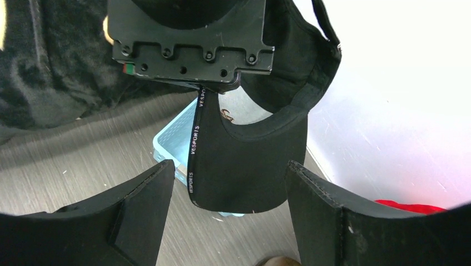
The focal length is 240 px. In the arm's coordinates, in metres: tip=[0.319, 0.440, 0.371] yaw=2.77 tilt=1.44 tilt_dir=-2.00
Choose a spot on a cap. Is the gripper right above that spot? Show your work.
Cap: pixel (249, 137)
Where the gripper would land: (202, 190)
Error right in the image ≈ 0.054 m
Error up in the image ≈ 0.071 m
Image right, in the arm's axes = (cos(yaw), sin(yaw)) = (cos(2.77), sin(2.77)) = (-0.932, 0.363)
Image up, in the arm's axes = (-sin(yaw), cos(yaw)) = (-0.363, -0.932)
Move = error right × image right + error up × image up = 0.054 × (-0.932, 0.363) + 0.071 × (-0.363, -0.932) = (-0.076, -0.047) m
Target = tip + move = (0.319, 0.440) + (-0.076, -0.047) = (0.243, 0.393) m
Distance to move = √((-0.076)² + (-0.047)²) = 0.089 m
Lined up (within 0.02 m)? 0.089 ≥ 0.02, so no
